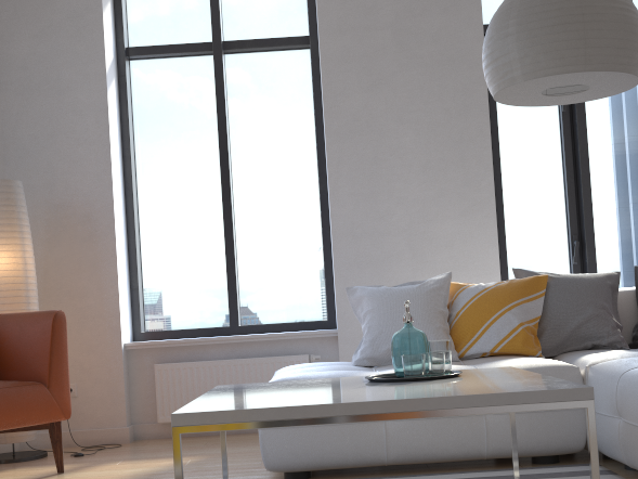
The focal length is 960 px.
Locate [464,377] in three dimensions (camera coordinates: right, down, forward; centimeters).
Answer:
(47, 45, 310)

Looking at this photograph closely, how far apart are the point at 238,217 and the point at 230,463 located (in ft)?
6.86

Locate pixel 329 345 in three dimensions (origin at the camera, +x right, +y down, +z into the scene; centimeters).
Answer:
(7, 65, 590)

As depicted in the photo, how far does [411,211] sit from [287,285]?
989 mm

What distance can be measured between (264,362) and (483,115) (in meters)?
2.00

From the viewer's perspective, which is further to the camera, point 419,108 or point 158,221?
point 158,221

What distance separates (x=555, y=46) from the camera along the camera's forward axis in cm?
337

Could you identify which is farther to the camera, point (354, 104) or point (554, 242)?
point (554, 242)

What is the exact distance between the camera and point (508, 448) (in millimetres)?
3888

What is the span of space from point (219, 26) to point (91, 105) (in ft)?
3.28

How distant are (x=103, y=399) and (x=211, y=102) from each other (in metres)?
2.04

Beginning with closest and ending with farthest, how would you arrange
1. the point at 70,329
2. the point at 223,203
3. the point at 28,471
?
1. the point at 28,471
2. the point at 70,329
3. the point at 223,203

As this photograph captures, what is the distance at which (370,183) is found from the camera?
230 inches

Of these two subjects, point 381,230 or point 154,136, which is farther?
point 154,136

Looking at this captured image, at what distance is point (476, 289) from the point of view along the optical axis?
4685mm

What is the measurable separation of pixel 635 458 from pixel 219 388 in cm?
147

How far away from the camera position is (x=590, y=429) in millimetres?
2442

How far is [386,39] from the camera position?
5903mm

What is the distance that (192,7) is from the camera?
21.0 ft

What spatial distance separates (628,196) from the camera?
6.28 m

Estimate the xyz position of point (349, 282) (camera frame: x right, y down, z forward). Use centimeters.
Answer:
(18, 26, 578)

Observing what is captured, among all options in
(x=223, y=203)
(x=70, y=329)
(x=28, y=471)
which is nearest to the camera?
(x=28, y=471)

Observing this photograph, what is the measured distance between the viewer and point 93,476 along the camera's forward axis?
445 cm
